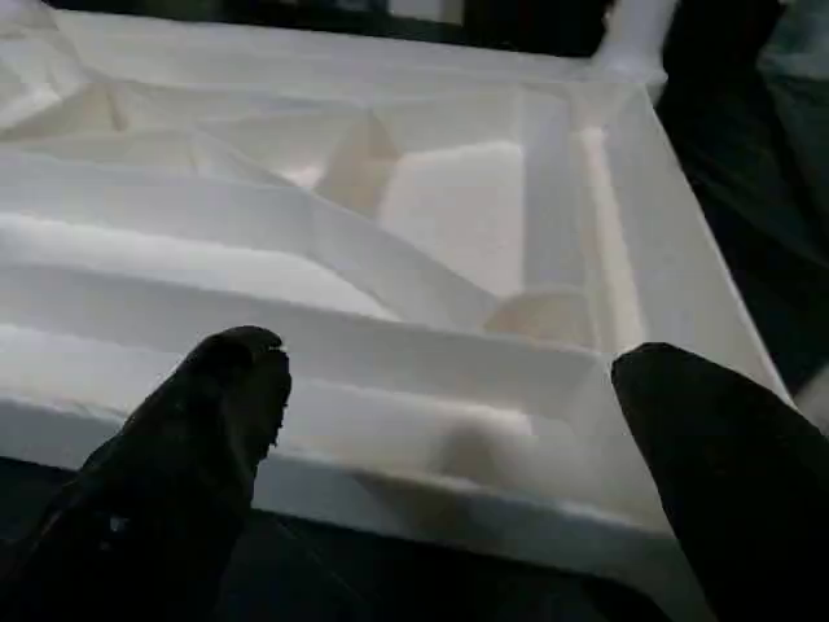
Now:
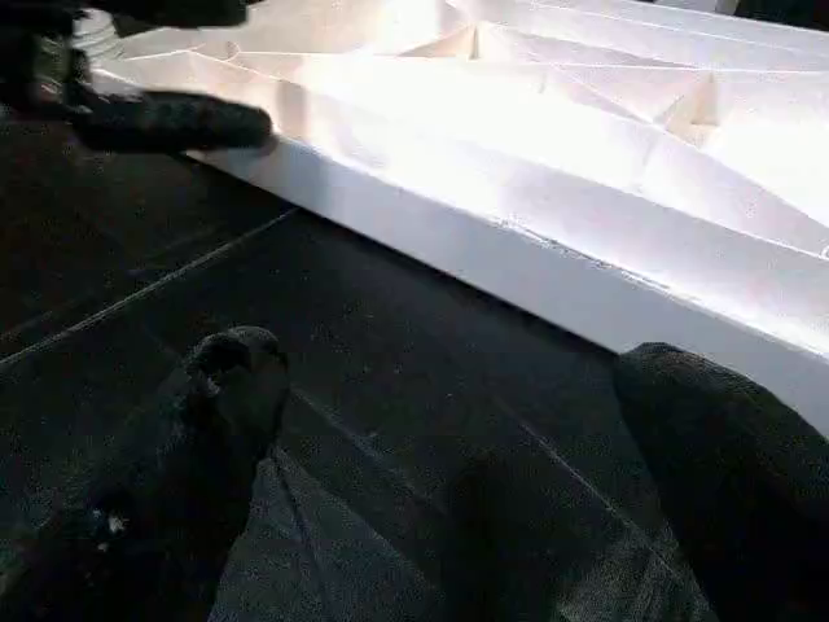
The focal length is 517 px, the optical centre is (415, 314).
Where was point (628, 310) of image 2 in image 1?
[311, 324]
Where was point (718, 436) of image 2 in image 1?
on the gripper
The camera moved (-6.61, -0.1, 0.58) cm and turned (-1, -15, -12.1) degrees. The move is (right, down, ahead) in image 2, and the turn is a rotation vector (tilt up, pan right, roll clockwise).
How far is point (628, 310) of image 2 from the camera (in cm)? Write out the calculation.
Match in image 1: (311, 324)
Lens distortion: small
Corrected for the turn = (311, 324) rotated by (1, 15, 12.1) degrees = (448, 307)
Disparity in x = 448 - 628 = -180 px
Pixels from centre = 448 - 415 = 33 px
Depth = (focal length * move right - pixels from centre * move ahead) / disparity = (517 * (-6.61) - 33 * 0.58) / (-180) = (-3417.37 - 19.14) / (-180) = -3436.51 / (-180) = 19.1 cm
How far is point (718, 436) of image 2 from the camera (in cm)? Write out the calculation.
Match in image 1: it moves with the camera, so can't triangulate
Depth: about 7.3 cm
